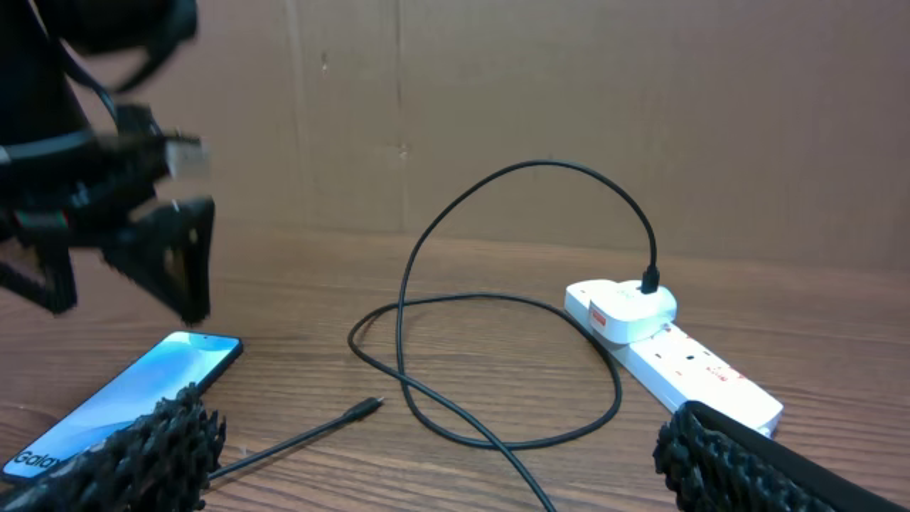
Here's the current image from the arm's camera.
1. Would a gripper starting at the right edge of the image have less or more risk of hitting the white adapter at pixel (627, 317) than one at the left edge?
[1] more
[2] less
1
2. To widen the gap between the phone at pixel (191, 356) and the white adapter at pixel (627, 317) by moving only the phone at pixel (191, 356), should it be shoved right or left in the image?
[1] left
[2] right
1
